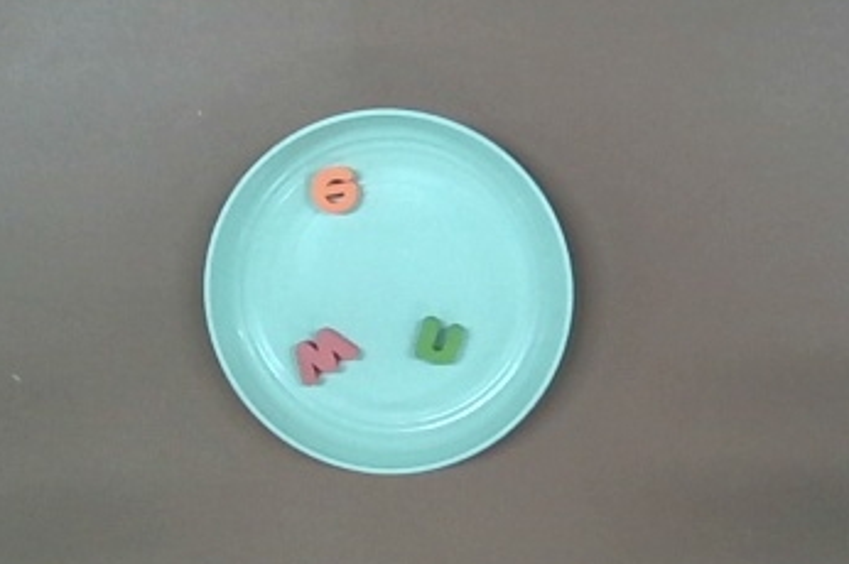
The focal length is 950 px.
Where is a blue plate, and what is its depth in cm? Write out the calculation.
Pixel: (450, 239)
Opposite edges: (204, 291), (572, 291)
Apparent size = 572 - 204 = 368 px
Actual size ~ 19.8 cm
Depth = focal length * actual size / apparent size = 950 * 19.8 / 368 = 51.1 cm
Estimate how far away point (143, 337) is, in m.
0.543
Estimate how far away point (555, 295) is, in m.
0.512
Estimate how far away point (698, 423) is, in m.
0.541
